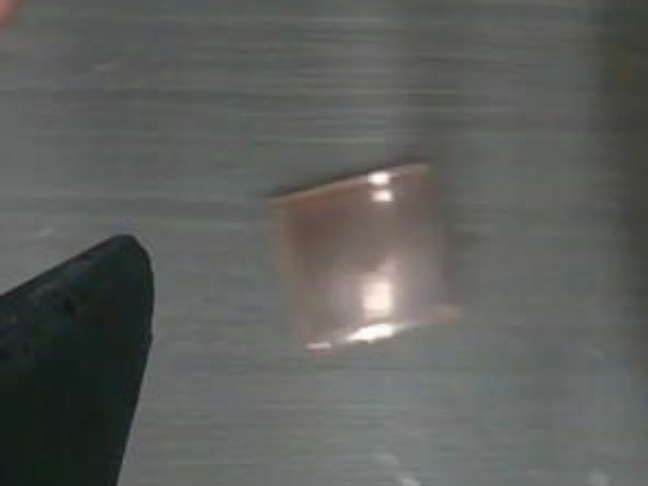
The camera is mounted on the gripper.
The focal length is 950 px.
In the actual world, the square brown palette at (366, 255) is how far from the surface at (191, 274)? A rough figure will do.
7 cm
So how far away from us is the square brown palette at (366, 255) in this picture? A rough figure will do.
40 cm
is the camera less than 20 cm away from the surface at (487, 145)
no
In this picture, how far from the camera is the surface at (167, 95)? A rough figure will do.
40 cm
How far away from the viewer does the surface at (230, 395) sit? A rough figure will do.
42 cm
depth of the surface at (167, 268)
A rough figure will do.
41 cm
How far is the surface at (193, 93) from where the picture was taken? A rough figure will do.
40 cm
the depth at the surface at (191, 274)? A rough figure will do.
41 cm
